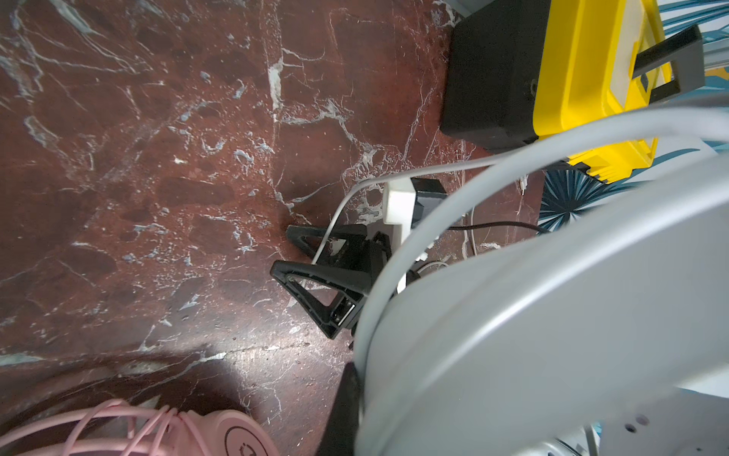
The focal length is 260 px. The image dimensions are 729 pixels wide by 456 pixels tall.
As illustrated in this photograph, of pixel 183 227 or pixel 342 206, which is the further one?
pixel 342 206

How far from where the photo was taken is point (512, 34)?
0.283m

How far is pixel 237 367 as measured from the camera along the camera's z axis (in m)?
0.254

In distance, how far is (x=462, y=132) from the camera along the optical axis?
1.139ft

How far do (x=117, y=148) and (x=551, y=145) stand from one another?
0.835 feet

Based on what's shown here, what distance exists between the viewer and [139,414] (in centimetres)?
19.3

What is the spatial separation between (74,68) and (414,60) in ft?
1.042

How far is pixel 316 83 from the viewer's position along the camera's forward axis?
0.260 meters

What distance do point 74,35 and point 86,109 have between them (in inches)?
1.65

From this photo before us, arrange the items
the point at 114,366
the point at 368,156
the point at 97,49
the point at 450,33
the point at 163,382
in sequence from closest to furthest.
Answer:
the point at 97,49 < the point at 114,366 < the point at 163,382 < the point at 368,156 < the point at 450,33

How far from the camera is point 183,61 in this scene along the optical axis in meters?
0.197

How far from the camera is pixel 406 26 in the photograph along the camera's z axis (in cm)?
31.5

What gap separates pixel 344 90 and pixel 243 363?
0.285 meters

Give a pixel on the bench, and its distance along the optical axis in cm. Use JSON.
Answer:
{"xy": [220, 357], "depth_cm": 24.3}

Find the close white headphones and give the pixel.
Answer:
[553,315]

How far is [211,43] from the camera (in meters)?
0.205

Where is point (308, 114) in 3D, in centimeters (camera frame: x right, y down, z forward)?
(-5.7, -10.7, 25.9)

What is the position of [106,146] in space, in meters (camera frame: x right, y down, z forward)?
(-0.181, -0.054, 0.180)

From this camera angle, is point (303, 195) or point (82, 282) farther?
point (303, 195)
